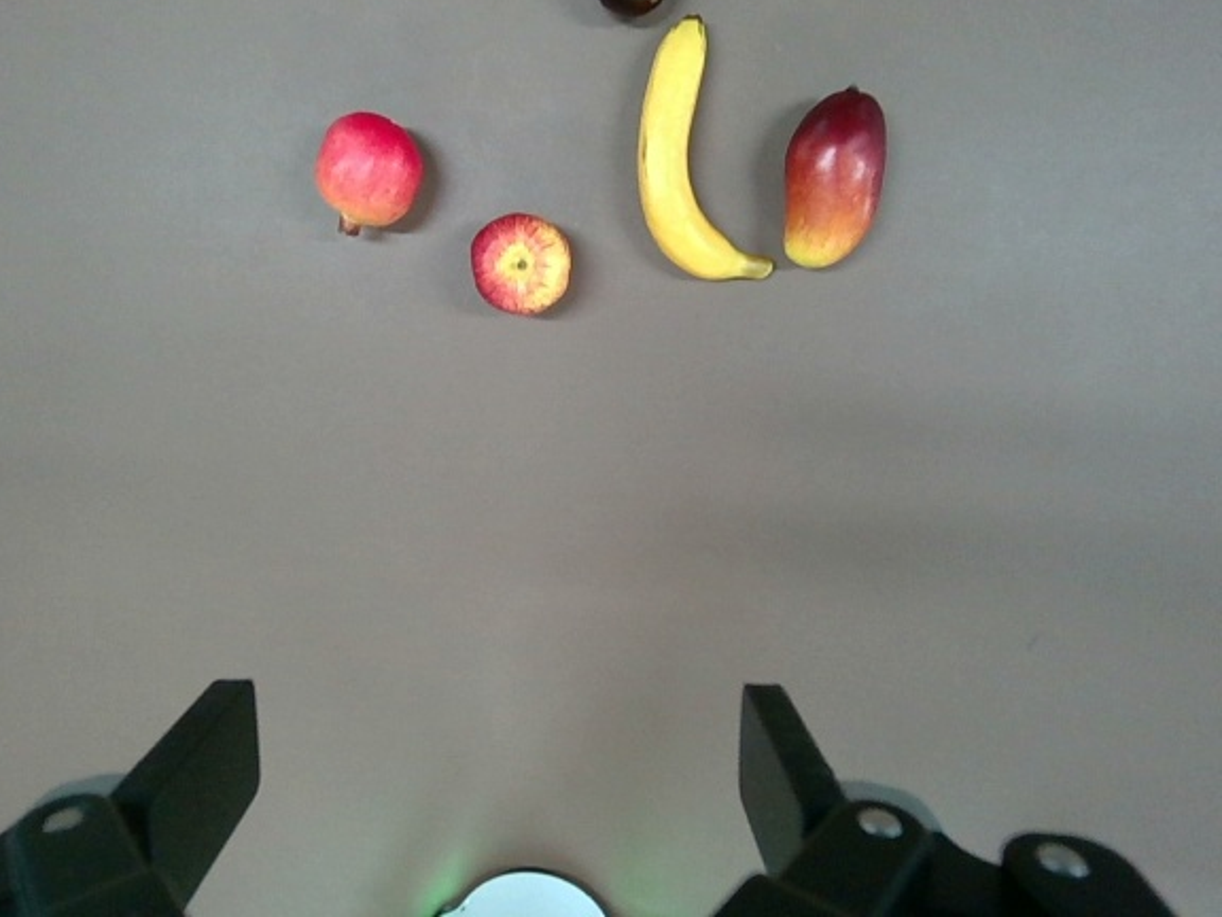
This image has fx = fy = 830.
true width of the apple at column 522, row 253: 3 inches
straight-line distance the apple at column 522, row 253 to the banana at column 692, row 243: 5 inches
